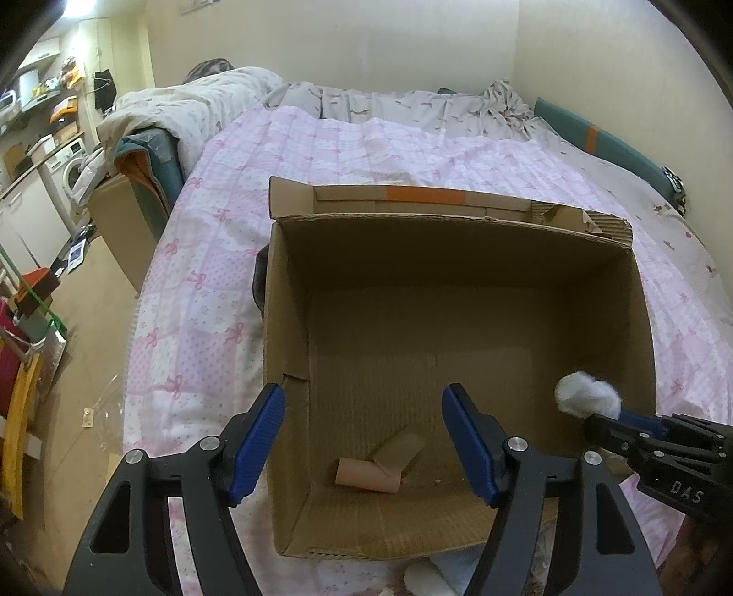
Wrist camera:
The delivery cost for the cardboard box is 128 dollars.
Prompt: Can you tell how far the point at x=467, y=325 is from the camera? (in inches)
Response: 9.3 inches

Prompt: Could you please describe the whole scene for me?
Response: An open cardboard box sits on a bed covered with a pale pink patterned quilt, with two brown cardboard tubes inside it. Black gripper fingers with blue pads are in the foreground, and another gripper on the right holds something soft and white. A room with a washing machine can be seen on the left.

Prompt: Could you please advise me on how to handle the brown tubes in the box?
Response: Please grip them gently, as they look like thin cardboard that could be crushed easily.

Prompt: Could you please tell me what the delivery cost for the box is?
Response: The delivery cost for the box is 128 dollars.

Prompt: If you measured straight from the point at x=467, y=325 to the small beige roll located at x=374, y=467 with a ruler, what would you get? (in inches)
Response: 5.6 inches

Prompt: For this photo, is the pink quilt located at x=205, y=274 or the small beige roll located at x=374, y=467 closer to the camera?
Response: the small beige roll

